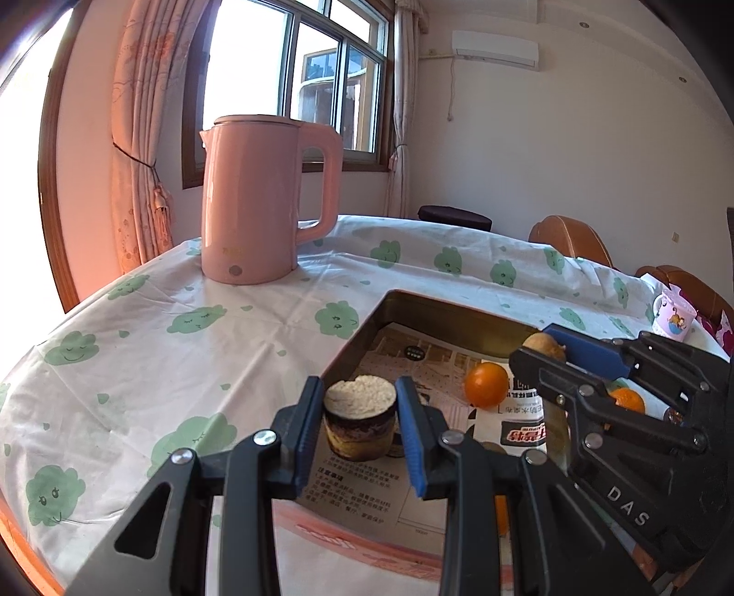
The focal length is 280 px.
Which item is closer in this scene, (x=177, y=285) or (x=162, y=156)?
(x=177, y=285)

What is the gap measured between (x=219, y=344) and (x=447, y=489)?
225mm

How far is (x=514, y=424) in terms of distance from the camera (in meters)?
0.171

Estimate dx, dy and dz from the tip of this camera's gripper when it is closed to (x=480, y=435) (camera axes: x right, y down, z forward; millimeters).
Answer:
(84, 49, 37)

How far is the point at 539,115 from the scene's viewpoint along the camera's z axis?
5.153 ft

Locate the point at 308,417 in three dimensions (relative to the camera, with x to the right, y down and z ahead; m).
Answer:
(-0.017, 0.036, 0.090)

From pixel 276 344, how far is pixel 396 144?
2329 mm

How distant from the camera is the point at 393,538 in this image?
4.24 inches

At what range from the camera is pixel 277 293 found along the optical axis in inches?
12.63

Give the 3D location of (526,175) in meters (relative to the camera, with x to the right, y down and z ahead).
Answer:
(1.448, -1.191, 1.890)

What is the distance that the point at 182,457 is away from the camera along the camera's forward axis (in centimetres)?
6.2

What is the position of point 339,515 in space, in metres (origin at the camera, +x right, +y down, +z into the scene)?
(-0.010, 0.104, 0.117)

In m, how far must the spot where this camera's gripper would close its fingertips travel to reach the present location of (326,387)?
0.035

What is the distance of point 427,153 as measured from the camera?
7.234ft

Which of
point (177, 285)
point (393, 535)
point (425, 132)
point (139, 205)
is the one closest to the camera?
point (393, 535)

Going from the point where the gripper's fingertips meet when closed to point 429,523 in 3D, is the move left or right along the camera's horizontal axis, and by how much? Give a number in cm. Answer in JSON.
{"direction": "right", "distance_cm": 3.7}

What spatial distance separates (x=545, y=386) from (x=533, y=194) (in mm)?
2560

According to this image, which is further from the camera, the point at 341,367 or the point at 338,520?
the point at 341,367

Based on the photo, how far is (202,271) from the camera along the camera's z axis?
1.133 ft

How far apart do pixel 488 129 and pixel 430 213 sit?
104.8 cm

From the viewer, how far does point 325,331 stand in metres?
0.263

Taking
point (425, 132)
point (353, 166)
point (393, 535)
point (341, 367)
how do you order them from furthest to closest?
1. point (425, 132)
2. point (353, 166)
3. point (341, 367)
4. point (393, 535)

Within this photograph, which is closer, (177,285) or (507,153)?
(177,285)

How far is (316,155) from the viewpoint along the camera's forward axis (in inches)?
57.96

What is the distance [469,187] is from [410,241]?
222.9cm

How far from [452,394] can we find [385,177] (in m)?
2.320

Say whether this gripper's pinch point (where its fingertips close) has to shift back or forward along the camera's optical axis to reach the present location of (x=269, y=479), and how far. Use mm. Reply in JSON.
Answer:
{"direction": "back", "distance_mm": 66}
